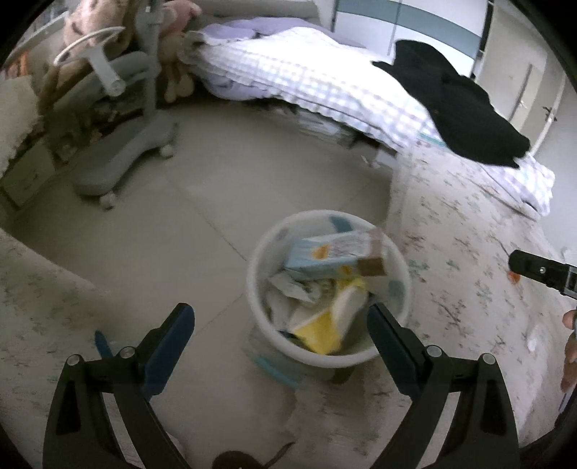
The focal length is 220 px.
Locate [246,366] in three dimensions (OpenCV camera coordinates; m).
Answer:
(-0.077, 0.264, 0.418)

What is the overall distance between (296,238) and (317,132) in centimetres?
77.5

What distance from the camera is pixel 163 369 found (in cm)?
6.6

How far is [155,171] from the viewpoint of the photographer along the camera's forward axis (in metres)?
0.73

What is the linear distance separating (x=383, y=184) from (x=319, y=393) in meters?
0.76

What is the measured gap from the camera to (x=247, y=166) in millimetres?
762

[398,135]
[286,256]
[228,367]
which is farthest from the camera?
[398,135]

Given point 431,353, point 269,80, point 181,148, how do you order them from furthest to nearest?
point 181,148 > point 269,80 > point 431,353

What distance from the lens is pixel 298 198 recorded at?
2.266ft

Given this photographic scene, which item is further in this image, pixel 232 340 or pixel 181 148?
pixel 181 148

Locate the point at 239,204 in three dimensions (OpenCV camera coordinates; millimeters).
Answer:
(-129, -119, 661)

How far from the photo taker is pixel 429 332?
18.1 centimetres

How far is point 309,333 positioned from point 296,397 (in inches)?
6.70

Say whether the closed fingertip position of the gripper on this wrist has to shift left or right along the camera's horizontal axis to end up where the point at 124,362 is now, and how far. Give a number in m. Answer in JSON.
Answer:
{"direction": "left", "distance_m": 0.056}

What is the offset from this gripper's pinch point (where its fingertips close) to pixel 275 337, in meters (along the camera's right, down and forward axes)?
(-0.006, 0.049, 0.056)

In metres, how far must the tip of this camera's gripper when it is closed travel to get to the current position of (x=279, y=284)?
0.15

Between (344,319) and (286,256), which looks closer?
(344,319)

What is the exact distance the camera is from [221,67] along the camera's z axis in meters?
0.73

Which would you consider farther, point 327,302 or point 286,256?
point 286,256

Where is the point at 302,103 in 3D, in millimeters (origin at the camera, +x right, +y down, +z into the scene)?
(68, -474, 641)

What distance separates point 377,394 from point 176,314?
204 mm

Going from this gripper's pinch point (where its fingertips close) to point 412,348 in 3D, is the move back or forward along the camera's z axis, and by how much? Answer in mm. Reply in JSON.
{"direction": "back", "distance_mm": 62}

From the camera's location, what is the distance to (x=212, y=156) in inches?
31.01

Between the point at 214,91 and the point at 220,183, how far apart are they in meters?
0.66

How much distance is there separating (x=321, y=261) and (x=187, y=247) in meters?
0.44

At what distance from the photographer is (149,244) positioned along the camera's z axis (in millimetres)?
564

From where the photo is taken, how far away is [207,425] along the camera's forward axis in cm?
33.3
